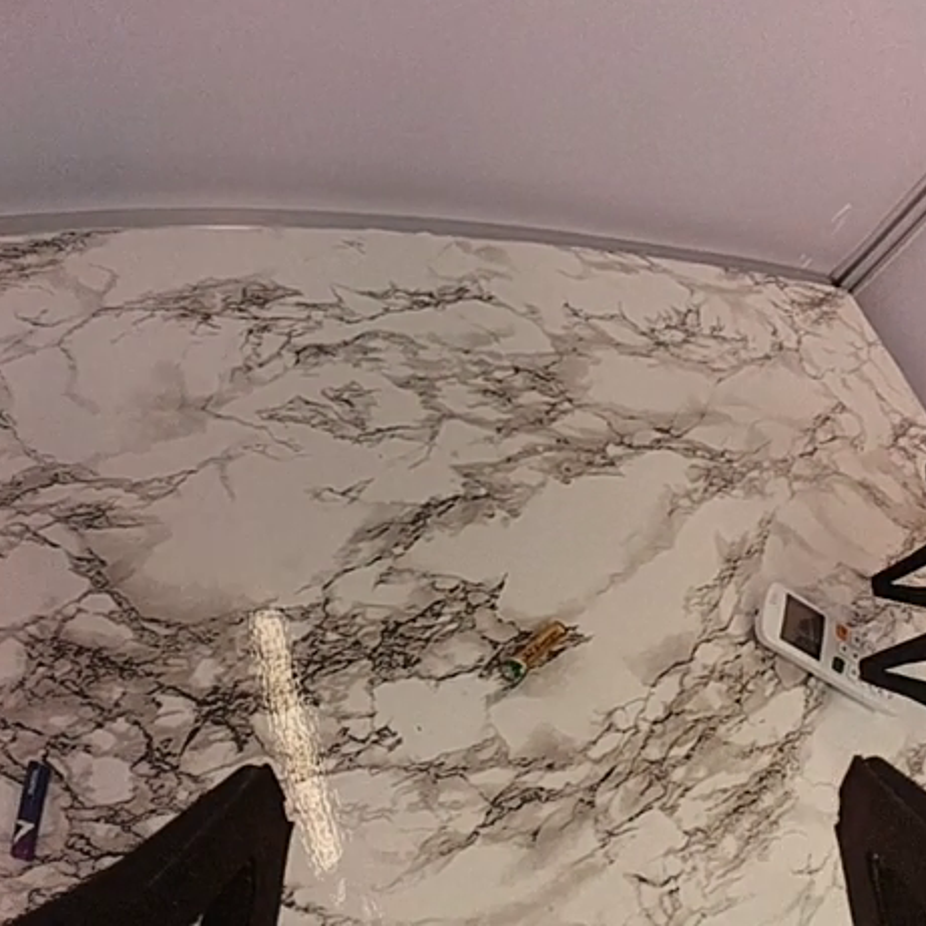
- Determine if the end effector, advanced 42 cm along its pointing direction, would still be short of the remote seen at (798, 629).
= no
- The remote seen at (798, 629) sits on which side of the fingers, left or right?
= right
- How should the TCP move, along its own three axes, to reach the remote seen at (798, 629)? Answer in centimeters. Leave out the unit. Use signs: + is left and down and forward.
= -15.8, +18.7, +27.4
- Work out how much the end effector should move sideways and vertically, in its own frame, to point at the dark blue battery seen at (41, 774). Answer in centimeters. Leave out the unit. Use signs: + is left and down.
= +21.7, +11.9
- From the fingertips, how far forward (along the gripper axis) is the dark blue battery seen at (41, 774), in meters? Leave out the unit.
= 0.071
